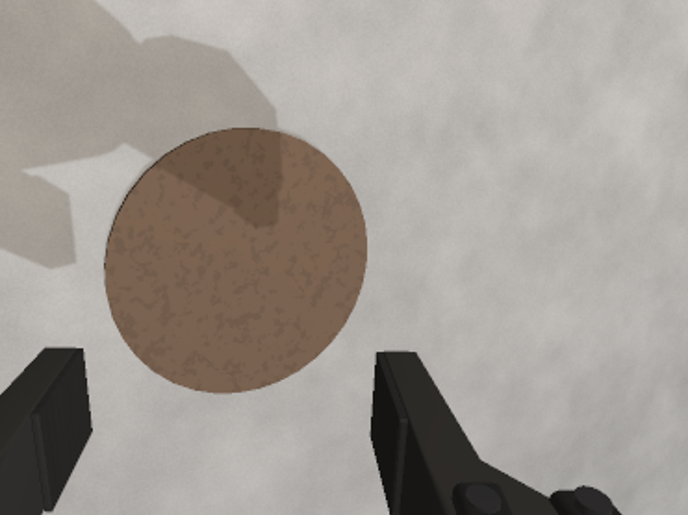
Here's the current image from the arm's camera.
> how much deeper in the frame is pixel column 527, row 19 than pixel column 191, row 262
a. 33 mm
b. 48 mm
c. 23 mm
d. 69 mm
b
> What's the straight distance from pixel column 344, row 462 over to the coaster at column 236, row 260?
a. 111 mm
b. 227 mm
a
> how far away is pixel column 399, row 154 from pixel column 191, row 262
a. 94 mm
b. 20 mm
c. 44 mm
a
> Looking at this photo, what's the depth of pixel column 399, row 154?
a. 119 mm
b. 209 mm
b
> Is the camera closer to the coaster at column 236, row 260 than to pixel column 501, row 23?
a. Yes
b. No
a
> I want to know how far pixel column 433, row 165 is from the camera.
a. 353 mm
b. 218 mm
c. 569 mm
b
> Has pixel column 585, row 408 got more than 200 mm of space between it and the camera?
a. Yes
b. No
a
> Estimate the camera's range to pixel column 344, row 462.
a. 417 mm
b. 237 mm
b
